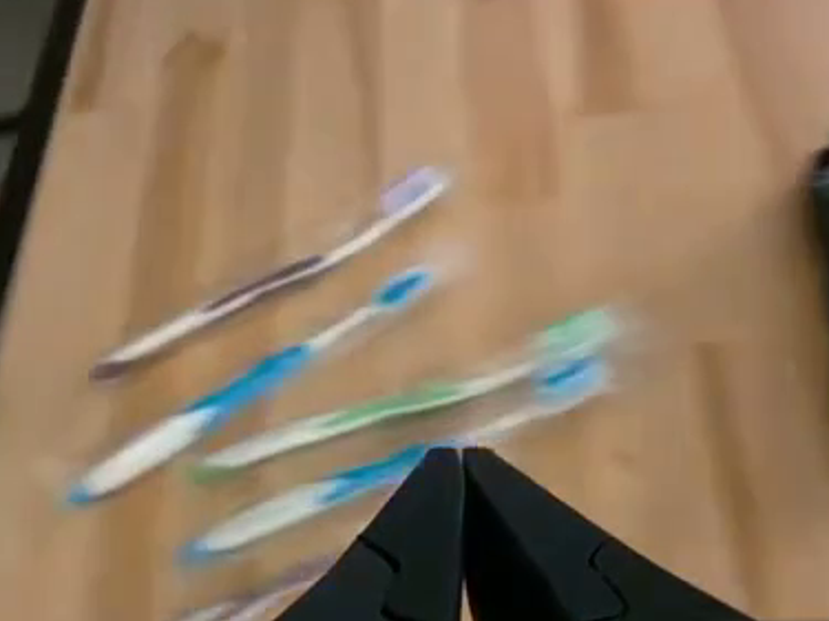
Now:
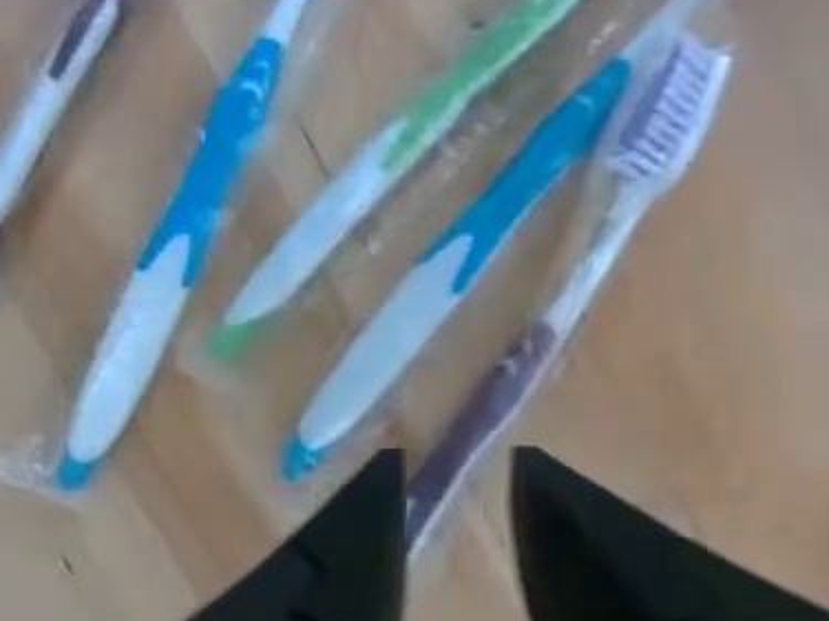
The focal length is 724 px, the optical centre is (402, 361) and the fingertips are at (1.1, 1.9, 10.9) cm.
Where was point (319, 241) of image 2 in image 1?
[272, 446]
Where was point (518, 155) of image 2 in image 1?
[390, 455]
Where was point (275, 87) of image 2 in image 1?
[297, 367]
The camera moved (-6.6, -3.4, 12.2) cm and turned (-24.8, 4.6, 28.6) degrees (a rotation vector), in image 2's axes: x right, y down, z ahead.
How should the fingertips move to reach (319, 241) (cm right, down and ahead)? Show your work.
Match in image 1: (272, 446)
Lens distortion: small
Without the rotation = (272, 446) rotated by (24.8, -4.6, -28.6) degrees = (188, 208)
Disparity in x = 188 − 319 = -131 px
Pixels from centre = 188 − 402 = -214 px
Depth = (focal length × move right − pixels from centre × move ahead) ÷ disparity = (724 × (-6.6) − (-214) × 12.2) ÷ (-131) = (-4778.4 − (-2610.8)) ÷ (-131) = -2167.6 ÷ (-131) = 16.5 cm
Right of the camera = (x − centre x) × depth ÷ focal length = (319 − 402) × 16.5 ÷ 724 = -1.9 cm
Down from the camera = (y − centre y) × depth ÷ focal length = (241 − 361) × 16.5 ÷ 724 = -2.7 cm
Offset = (right, down, depth) − fingertips = (-1.9, -2.7, 16.5) − (1.1, 1.9, 10.9) = (-3.0, -4.6, 5.6) cm
Is that point where the fingertips would close? no
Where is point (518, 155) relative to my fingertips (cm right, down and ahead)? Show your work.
Match in image 1: (390, 455)
Lens distortion: small
Without the rotation = (390, 455) rotated by (24.8, -4.6, -28.6) degrees = (300, 156)
Disparity in x = 300 − 518 = -218 px
Pixels from centre = 300 − 402 = -102 px
Depth = (focal length × move right − pixels from centre × move ahead) ÷ disparity = (724 × (-6.6) − (-102) × 12.2) ÷ (-218) = (-4778.4 − (-1244.4)) ÷ (-218) = -3534 ÷ (-218) = 16.2 cm
Right of the camera = (x − centre x) × depth ÷ focal length = (518 − 402) × 16.2 ÷ 724 = 2.6 cm
Down from the camera = (y − centre y) × depth ÷ focal length = (155 − 361) × 16.2 ÷ 724 = -4.6 cm
Offset = (right, down, depth) − fingertips = (2.6, -4.6, 16.2) − (1.1, 1.9, 10.9) = (1.5, -6.5, 5.3) cm
Is that point where the fingertips would close? no
